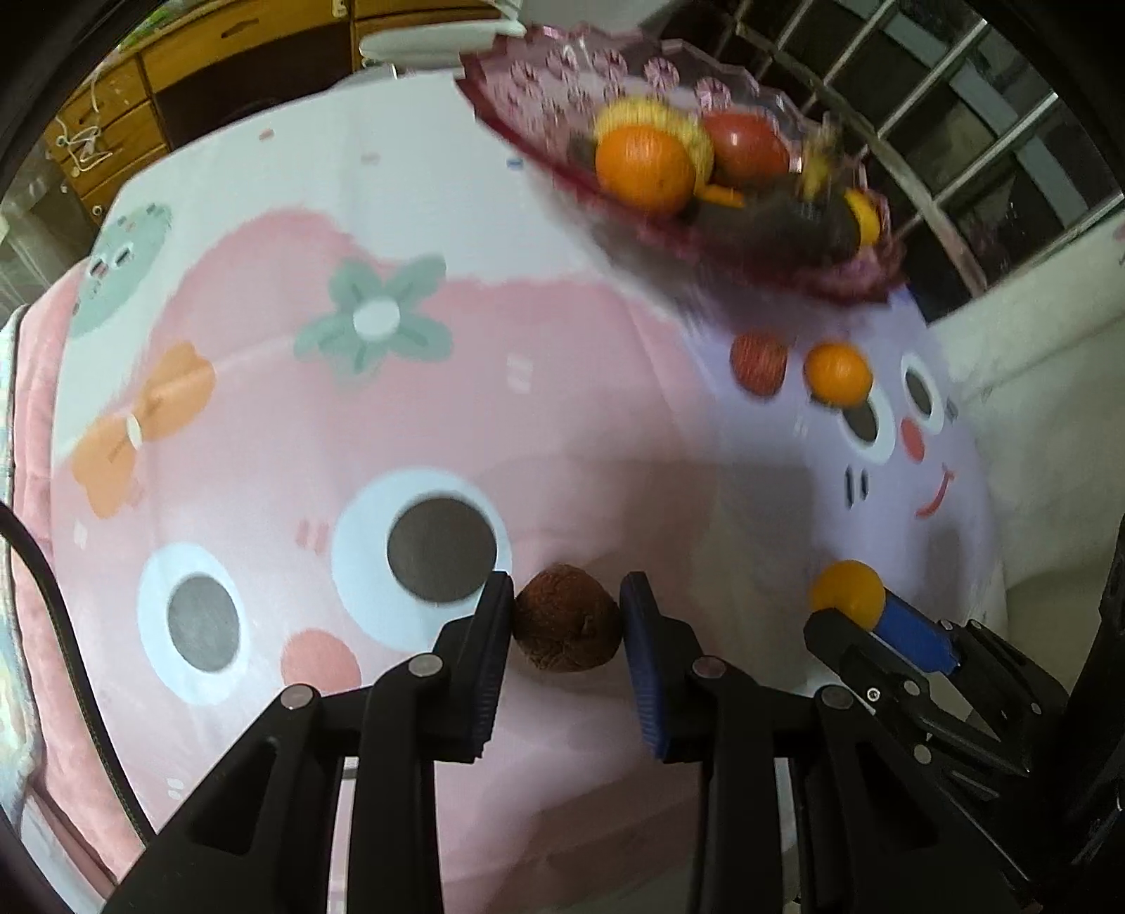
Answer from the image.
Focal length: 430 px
**Question:** Width of the brown rough-skinned fruit at pixel (x=568, y=621) please.
**Answer:** 2.8 centimeters

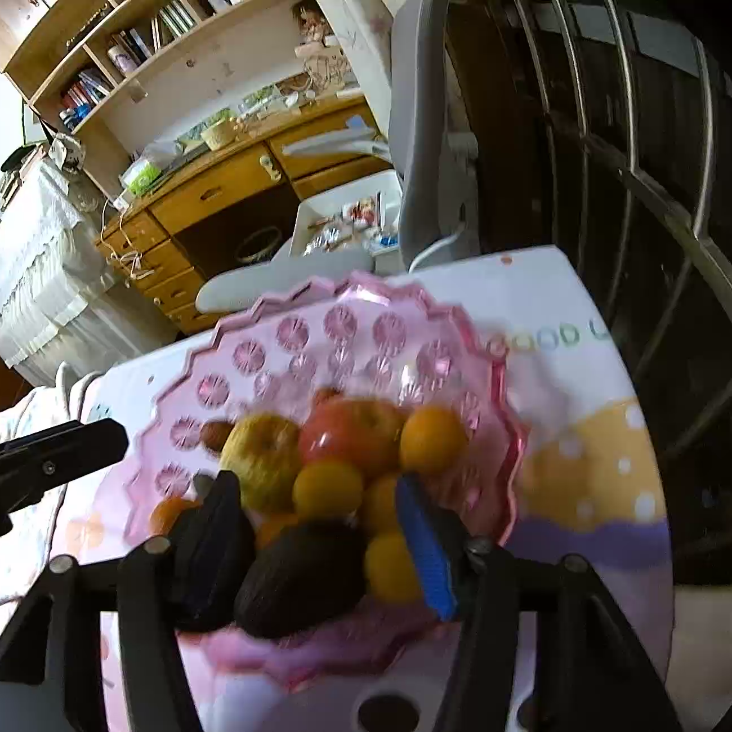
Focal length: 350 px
**Question:** Width of the orange at pixel (x=327, y=487) please.
**Answer:** 3.5 centimeters

